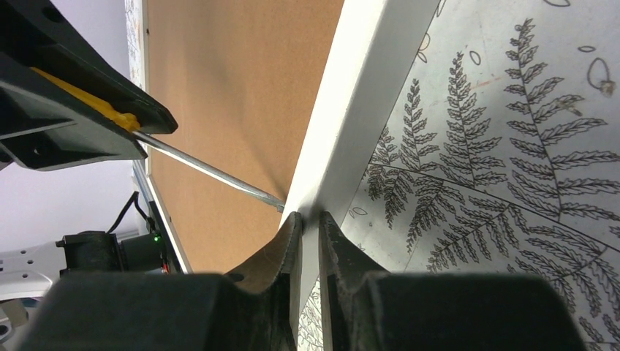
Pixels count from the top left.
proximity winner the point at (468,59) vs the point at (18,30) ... the point at (468,59)
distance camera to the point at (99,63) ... 16.1 centimetres
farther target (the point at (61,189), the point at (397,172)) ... the point at (61,189)
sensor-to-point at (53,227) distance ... 73.1 centimetres
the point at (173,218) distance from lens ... 38.5 centimetres
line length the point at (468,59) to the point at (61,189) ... 85.8 centimetres
